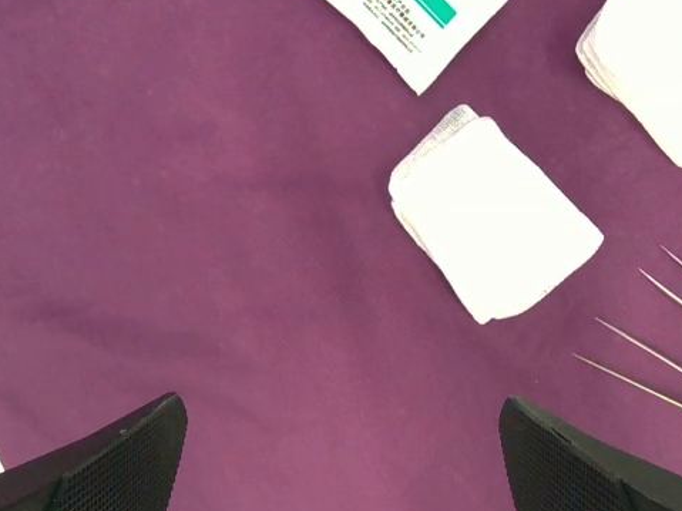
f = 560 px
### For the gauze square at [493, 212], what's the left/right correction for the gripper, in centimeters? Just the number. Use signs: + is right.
6

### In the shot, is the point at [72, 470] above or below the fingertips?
below

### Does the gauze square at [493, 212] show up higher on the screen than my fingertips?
yes

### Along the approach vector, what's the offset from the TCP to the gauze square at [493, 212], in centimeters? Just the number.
9

